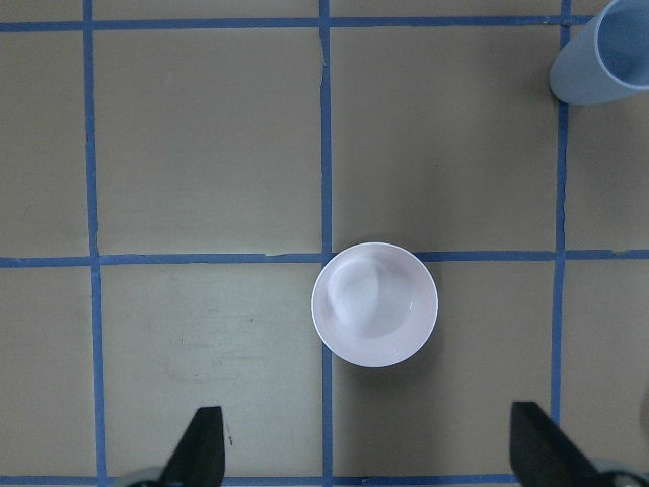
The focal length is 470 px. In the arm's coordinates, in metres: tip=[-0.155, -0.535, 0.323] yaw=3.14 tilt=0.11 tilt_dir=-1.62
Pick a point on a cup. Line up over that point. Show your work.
Cup: at (600, 66)
Spot straight below the gripper: (340, 299)
Offset right in the picture: about 0.210 m
Offset up in the picture: about 0.194 m
Picture right, in the arm's axes = (cos(yaw), sin(yaw)) = (cos(3.14), sin(3.14)) = (-1.000, 0.002)
Picture up, in the arm's axes = (-sin(yaw), cos(yaw)) = (-0.002, -1.000)
Move = offset right * picture right + offset up * picture up = 0.210 * (-1.000, 0.002) + 0.194 * (-0.002, -1.000) = (-0.210, -0.194) m
Target = tip + move = (-0.155, -0.535) + (-0.210, -0.194) = (-0.365, -0.729) m
Distance to move = sqrt((-0.210)^2 + (-0.194)^2) = 0.286 m
Already lined up (within 0.02 m)? 0.286 >= 0.02, so no
